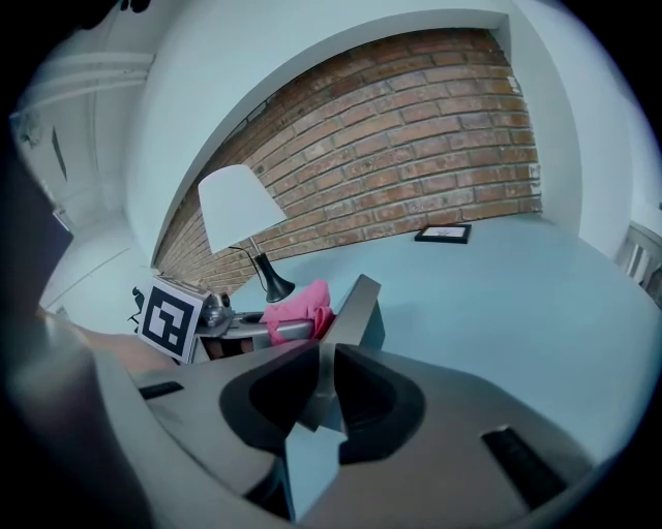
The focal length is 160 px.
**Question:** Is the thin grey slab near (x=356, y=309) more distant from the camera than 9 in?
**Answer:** no

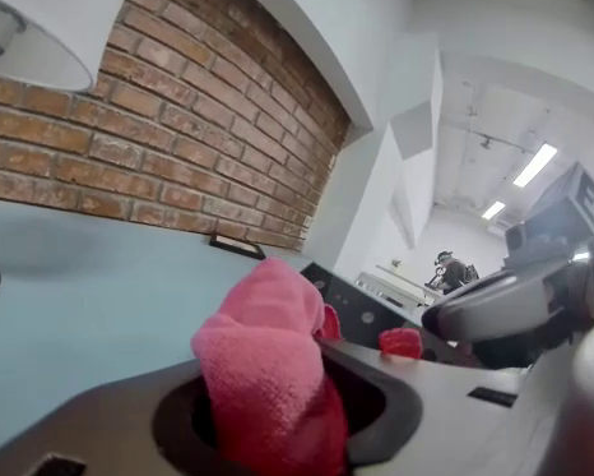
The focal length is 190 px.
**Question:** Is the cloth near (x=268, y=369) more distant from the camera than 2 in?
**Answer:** yes

